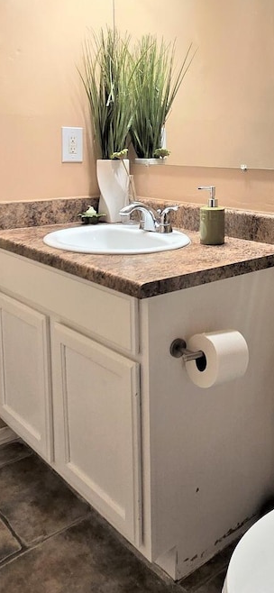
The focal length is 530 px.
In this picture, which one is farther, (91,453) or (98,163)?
(98,163)

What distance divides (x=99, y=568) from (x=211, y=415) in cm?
50

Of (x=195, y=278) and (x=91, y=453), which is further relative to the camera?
(x=91, y=453)

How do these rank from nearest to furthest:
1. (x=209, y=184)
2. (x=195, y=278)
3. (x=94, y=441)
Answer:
(x=195, y=278), (x=94, y=441), (x=209, y=184)

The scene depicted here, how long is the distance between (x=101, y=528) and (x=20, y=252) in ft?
2.68

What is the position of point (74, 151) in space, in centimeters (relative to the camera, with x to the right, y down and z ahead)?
(-24, -56, 202)

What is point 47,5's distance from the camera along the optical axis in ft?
5.99

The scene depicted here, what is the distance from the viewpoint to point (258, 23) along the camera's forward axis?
56.6 inches

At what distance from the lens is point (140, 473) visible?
1298mm

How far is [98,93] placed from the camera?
1937 mm

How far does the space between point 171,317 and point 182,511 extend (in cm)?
48

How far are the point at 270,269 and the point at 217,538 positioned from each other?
27.9 inches

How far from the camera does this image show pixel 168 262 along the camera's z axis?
1310 millimetres

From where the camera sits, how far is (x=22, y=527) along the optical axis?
5.57 feet

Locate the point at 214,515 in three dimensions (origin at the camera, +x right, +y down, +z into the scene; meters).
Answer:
(0.20, 0.54, 1.48)

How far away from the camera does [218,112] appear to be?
5.35 ft

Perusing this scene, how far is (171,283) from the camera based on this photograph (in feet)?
3.82

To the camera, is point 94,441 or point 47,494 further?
point 47,494

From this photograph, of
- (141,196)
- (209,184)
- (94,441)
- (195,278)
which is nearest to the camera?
(195,278)

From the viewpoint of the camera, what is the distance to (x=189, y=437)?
1.34 m

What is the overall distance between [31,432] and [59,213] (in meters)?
0.75

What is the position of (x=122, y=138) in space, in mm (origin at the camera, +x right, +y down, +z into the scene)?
(-56, -586, 1915)

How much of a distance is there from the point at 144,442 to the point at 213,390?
219 mm
